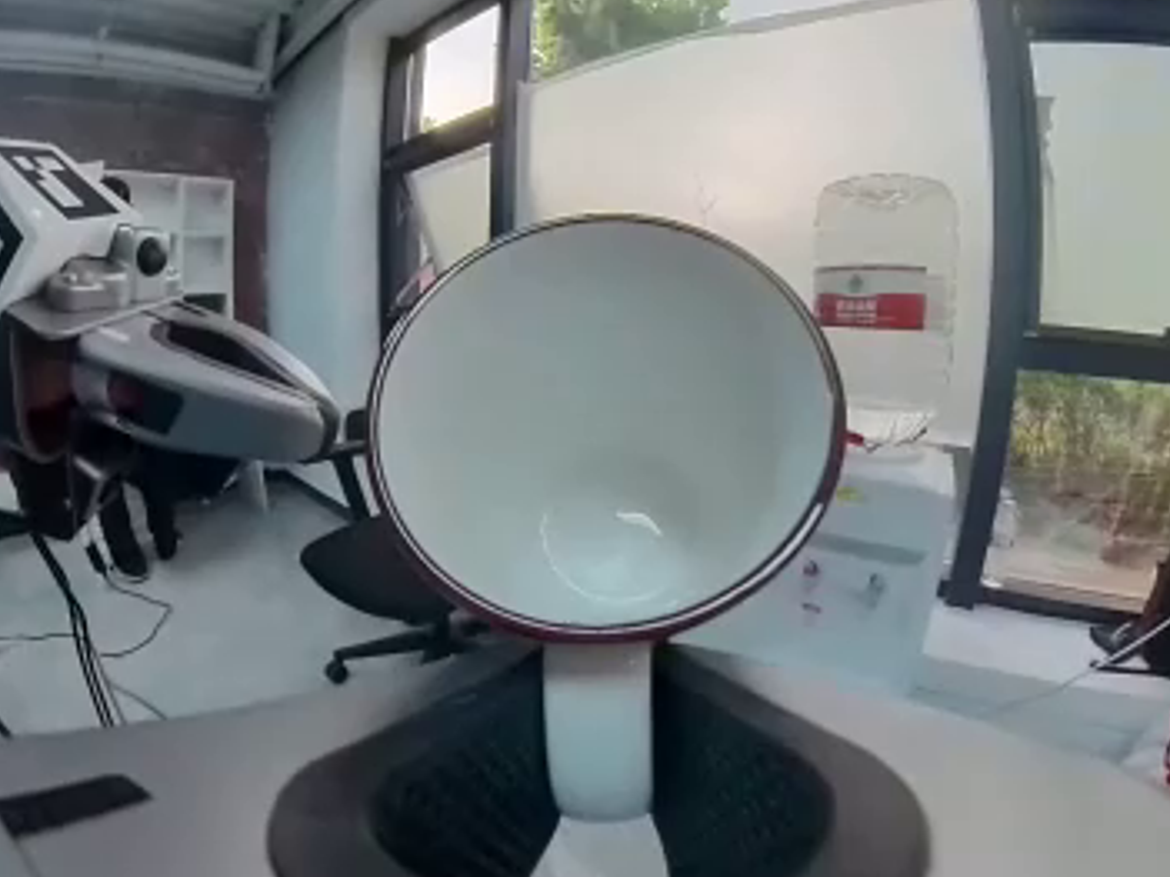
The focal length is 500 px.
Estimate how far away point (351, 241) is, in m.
2.400
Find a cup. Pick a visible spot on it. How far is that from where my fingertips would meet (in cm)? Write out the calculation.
Where the fingertips would meet: pixel (593, 628), depth ≈ 10.7 cm
Cup: pixel (601, 431), depth ≈ 10.6 cm
Forward = object depth − fingertip depth = 10.6 − 10.7 = -0.1 cm
Right of the fingertips ≈ 0.2 cm
Down from the fingertips ≈ -4.4 cm
Total distance = √(forward² + right² + down²) = √((-0.1)² + 0.2² + (-4.4)²) = 4.4 cm
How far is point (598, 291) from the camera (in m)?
0.106
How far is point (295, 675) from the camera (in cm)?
129.2
